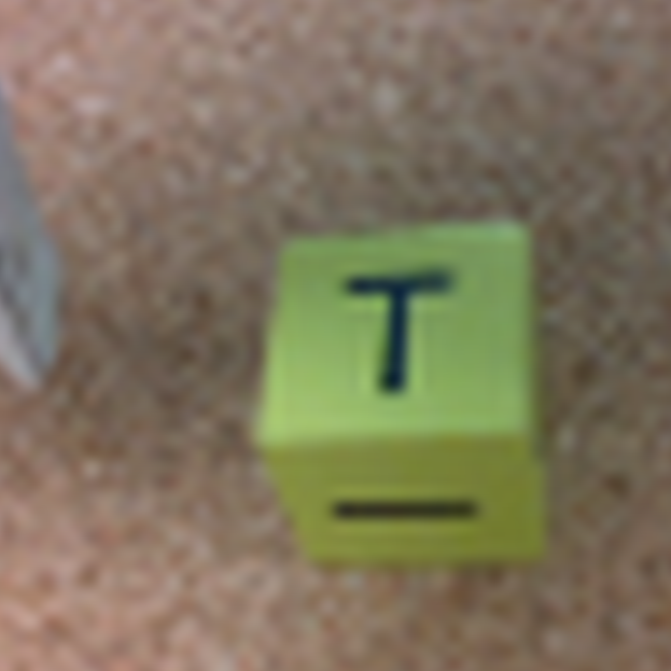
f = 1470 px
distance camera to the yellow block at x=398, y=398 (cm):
19
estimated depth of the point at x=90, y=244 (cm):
26
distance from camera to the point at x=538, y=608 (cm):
20
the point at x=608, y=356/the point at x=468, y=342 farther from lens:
point at x=608, y=356
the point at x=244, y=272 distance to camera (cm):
25
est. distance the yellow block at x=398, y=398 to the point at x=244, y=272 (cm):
7
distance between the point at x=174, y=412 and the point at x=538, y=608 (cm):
7
